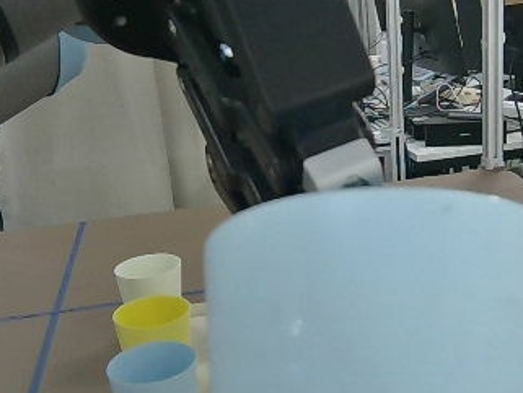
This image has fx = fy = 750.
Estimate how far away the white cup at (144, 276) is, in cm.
84.2
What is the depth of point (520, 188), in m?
1.350
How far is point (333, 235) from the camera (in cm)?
14.3
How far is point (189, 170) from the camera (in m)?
1.975
